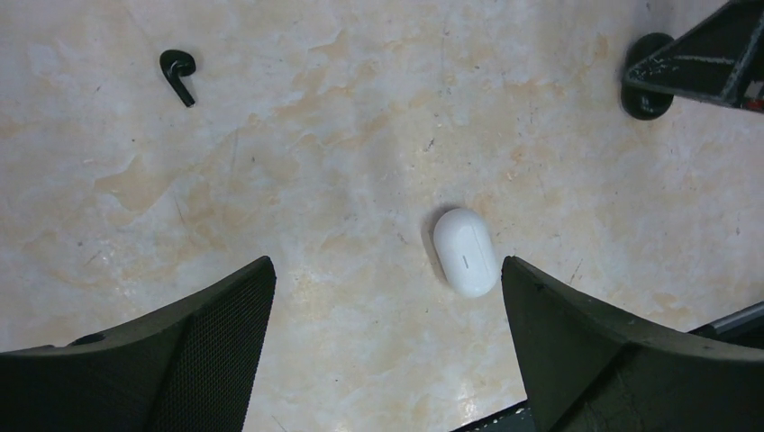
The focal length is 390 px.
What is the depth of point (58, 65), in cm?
21.2
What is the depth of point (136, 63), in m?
0.22
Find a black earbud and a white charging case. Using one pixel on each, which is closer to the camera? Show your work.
Black earbud: at (176, 60), depth ≈ 21.8 cm
White charging case: at (462, 236), depth ≈ 27.0 cm
Depths: 21.8 < 27.0
Closer to the camera: black earbud
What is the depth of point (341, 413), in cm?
28.7
